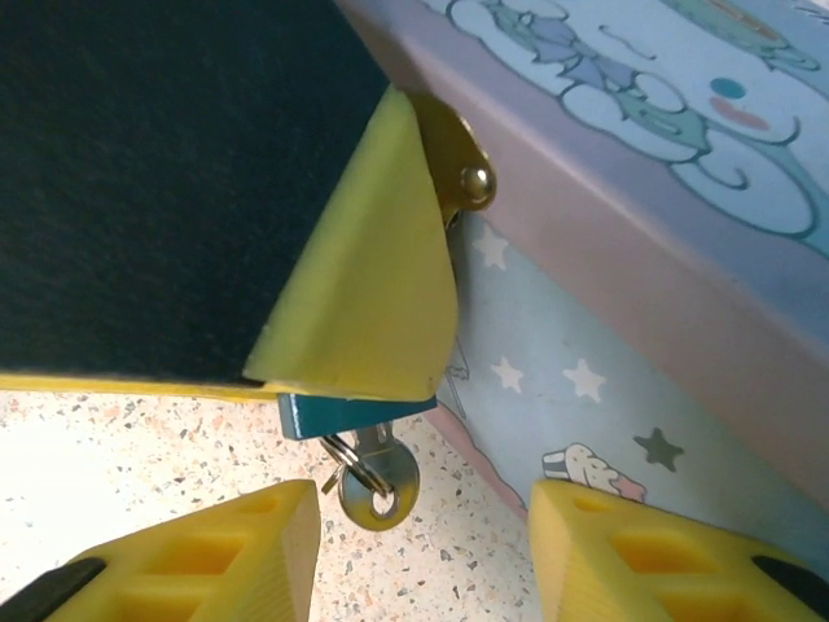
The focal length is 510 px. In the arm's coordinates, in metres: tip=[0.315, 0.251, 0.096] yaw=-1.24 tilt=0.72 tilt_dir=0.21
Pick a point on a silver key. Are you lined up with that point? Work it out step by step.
Silver key: at (378, 486)
Going straight down, the gripper lands at: (423, 504)
Gap right in the picture ≈ -0.009 m
Gap up in the picture ≈ 0.004 m
Picture right, in the arm's axes = (cos(yaw), sin(yaw)) = (cos(-1.24), sin(-1.24)) = (0.325, -0.946)
Picture up, in the arm's axes = (-sin(yaw), cos(yaw)) = (0.946, 0.325)
Move = gap right × picture right + gap up × picture up = -0.009 × (0.325, -0.946) + 0.004 × (0.946, 0.325) = (0.001, 0.010) m
Target = tip + move = (0.315, 0.251) + (0.001, 0.010) = (0.316, 0.261) m
Distance to move = √(0.001² + 0.010²) = 0.010 m
Lined up (within 0.02 m)? 0.010 < 0.02, so yes
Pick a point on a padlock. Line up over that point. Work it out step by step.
Padlock: at (350, 417)
Going straight down, the gripper lands at: (423, 504)
Gap right in the picture ≈ -0.013 m
Gap up in the picture ≈ 0.015 m
Picture right, in the arm's axes = (cos(yaw), sin(yaw)) = (cos(-1.24), sin(-1.24)) = (0.325, -0.946)
Picture up, in the arm's axes = (-sin(yaw), cos(yaw)) = (0.946, 0.325)
Move = gap right × picture right + gap up × picture up = -0.013 × (0.325, -0.946) + 0.015 × (0.946, 0.325) = (0.010, 0.017) m
Target = tip + move = (0.315, 0.251) + (0.010, 0.017) = (0.325, 0.268) m
Distance to move = √(0.010² + 0.017²) = 0.01972 m
Lined up before the move (within 0.02 m)? 0.01972 < 0.02, so yes
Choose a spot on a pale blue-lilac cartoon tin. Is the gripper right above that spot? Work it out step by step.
Pale blue-lilac cartoon tin: at (622, 259)
Going straight down, the gripper lands at: (423, 504)
Gap right in the picture ≈ 0.018 m
Gap up in the picture ≈ 0.030 m
Picture right, in the arm's axes = (cos(yaw), sin(yaw)) = (cos(-1.24), sin(-1.24)) = (0.325, -0.946)
Picture up, in the arm's axes = (-sin(yaw), cos(yaw)) = (0.946, 0.325)
Move = gap right × picture right + gap up × picture up = 0.018 × (0.325, -0.946) + 0.030 × (0.946, 0.325) = (0.034, -0.007) m
Target = tip + move = (0.315, 0.251) + (0.034, -0.007) = (0.349, 0.244) m
Distance to move = √(0.034² + (-0.007)²) = 0.035 m
Lined up (within 0.02 m)? 0.035 ≥ 0.02, so no
